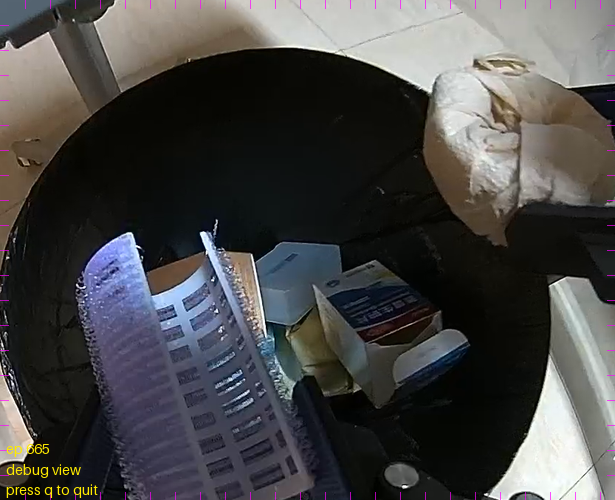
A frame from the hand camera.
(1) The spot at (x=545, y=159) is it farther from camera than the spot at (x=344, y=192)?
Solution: no
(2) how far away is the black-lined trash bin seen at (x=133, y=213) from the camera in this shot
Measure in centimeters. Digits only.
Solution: 22.7
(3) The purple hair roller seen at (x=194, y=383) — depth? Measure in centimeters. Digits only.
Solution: 8.7
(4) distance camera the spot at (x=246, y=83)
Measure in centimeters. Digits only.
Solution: 20.9
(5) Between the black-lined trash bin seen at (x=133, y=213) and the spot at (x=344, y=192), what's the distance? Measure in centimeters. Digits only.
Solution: 12.1
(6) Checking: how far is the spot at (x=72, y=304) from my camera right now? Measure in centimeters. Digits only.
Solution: 19.4
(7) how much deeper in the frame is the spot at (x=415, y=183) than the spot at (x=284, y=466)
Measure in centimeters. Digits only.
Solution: 16.4
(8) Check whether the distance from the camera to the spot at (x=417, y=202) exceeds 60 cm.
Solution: no
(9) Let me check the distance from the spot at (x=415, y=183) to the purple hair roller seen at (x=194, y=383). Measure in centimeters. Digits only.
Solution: 19.1
